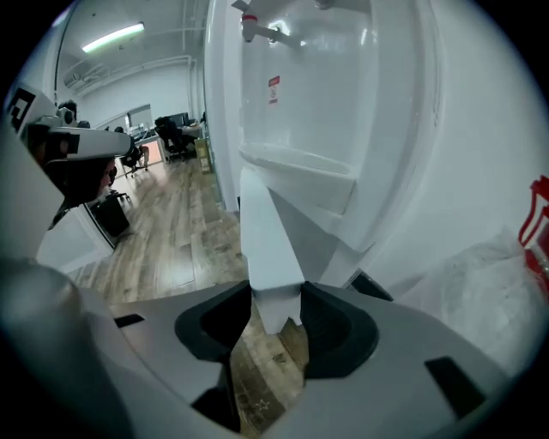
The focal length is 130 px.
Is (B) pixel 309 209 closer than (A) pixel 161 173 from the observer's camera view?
Yes

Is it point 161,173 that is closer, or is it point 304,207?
point 304,207

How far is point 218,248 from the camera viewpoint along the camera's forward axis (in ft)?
1.97

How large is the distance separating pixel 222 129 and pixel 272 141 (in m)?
0.55

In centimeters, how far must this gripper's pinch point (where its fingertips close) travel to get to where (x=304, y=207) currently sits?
8.0

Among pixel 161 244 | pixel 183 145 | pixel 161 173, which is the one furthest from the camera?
pixel 183 145

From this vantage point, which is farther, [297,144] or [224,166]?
[224,166]

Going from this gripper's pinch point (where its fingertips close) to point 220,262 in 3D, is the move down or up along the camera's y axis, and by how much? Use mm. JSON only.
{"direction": "down", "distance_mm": 142}

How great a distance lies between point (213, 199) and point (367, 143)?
1.09 metres

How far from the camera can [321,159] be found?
0.394ft

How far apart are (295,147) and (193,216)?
2.898ft

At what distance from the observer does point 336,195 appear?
98 millimetres

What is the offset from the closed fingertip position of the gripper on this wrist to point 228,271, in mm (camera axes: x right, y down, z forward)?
(-188, 166, 395)

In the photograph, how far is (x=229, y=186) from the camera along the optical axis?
75.2cm

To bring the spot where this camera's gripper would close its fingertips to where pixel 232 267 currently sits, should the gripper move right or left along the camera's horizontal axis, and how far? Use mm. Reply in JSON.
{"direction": "left", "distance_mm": 178}

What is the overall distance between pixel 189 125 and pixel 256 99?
3873 mm

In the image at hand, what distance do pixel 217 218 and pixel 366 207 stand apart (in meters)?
0.84

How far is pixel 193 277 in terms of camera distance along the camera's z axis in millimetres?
467

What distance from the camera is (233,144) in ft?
2.06

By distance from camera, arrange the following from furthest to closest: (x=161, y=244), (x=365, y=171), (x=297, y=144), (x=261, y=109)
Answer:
(x=161, y=244)
(x=261, y=109)
(x=297, y=144)
(x=365, y=171)

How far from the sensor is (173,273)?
471mm

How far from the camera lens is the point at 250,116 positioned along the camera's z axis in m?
0.21

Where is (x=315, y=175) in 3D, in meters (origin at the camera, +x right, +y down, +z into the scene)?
(0.032, -0.035, 0.100)

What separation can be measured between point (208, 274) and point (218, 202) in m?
0.61

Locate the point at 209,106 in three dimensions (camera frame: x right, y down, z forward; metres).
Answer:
(-0.320, -0.548, 0.474)

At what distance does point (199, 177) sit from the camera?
1.46 metres

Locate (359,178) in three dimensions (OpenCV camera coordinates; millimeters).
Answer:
(59, -28, 80)
